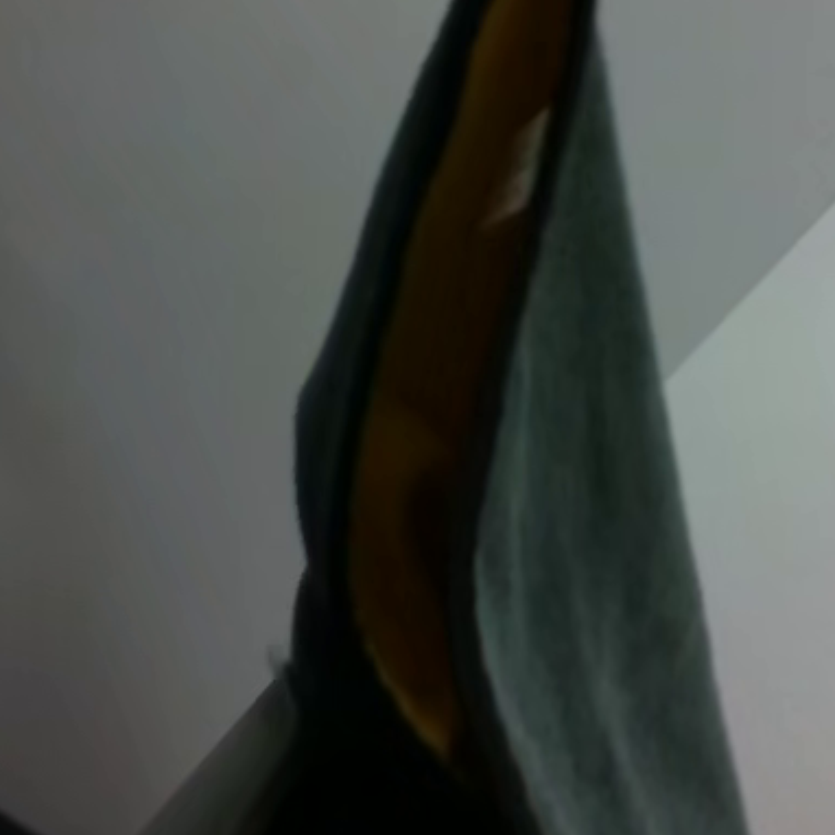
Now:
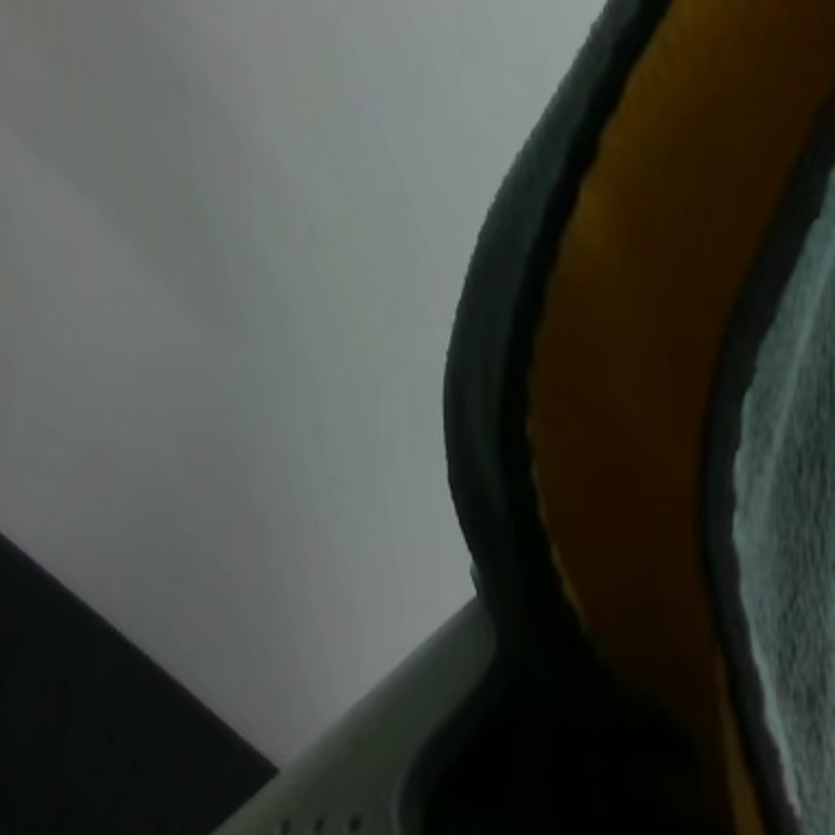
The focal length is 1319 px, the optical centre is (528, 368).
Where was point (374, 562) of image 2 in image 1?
[183, 666]
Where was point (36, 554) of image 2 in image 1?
out of view
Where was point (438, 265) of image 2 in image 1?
[215, 369]
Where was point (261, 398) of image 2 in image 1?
[50, 519]
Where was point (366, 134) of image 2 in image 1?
[130, 252]
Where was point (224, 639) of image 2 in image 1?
[35, 765]
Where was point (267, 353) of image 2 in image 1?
[52, 473]
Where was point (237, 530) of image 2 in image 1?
[38, 653]
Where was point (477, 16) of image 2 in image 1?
[227, 133]
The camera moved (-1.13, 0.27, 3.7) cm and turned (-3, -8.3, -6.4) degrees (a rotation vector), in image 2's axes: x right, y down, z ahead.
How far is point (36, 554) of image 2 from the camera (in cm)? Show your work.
Match in image 1: out of view, so can't triangulate
Depth ≈ 61.5 cm
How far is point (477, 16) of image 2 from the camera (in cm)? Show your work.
Match in image 1: (227, 133)
Lens distortion: small
With the camera's turn undone = (227, 133) rotated by (3, 8.3, 6.4) degrees = (452, 45)
Disparity in y = 45 - 16 = 29 px
Pixels from centre = 45 - 368 = -323 px
Depth = (focal length × move down - pixels from centre × move ahead) / disparity = (1319 × 0.27 - (-323) × 3.7) / 29 = (356.13 - (-1195.1)) / 29 = 1551.23 / 29 = 53.5 cm
